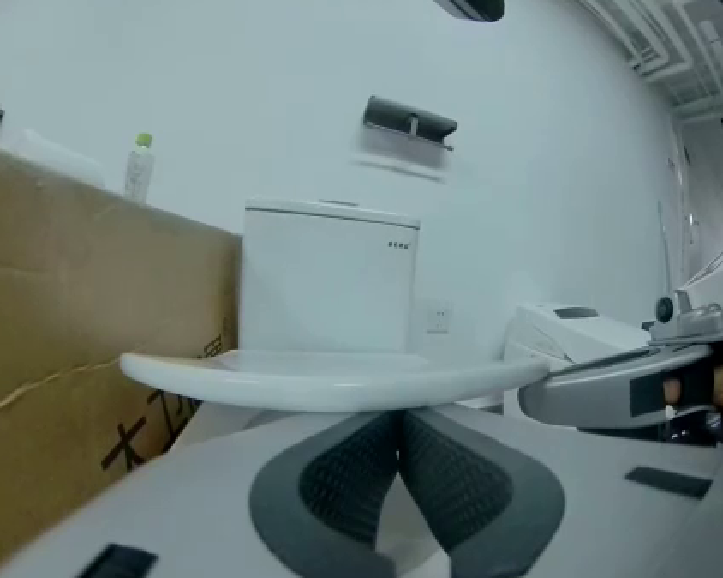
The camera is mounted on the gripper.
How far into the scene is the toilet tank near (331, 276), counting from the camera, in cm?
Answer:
49.5 cm
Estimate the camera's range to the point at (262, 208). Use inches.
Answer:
18.2 in
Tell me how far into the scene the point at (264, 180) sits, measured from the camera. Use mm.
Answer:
679 mm
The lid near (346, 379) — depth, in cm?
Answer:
9.8 cm
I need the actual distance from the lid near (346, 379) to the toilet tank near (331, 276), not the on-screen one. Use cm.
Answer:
40.5 cm
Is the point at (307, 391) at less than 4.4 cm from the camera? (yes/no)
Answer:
No
